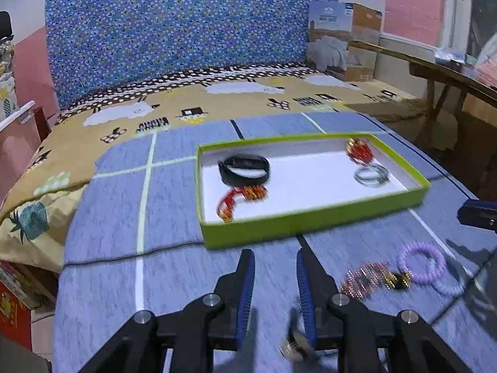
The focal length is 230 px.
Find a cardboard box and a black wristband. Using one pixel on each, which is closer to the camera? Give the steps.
Cardboard box: at (334, 23), depth ≈ 106.5 cm
Black wristband: at (249, 162), depth ≈ 30.0 cm
Comparison: 30.0 < 106.5
Closer: black wristband
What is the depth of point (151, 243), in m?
0.20
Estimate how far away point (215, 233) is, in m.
0.19
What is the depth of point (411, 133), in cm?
78.2
